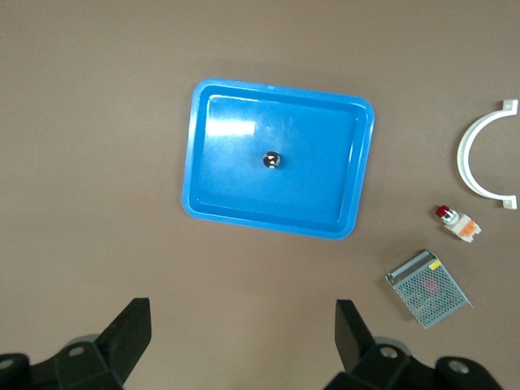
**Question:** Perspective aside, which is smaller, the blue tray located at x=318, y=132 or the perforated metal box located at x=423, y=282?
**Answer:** the perforated metal box

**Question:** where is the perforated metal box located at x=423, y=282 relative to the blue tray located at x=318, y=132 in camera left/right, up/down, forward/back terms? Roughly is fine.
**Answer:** 20 centimeters to the right, 29 centimeters down and 1 centimeter back

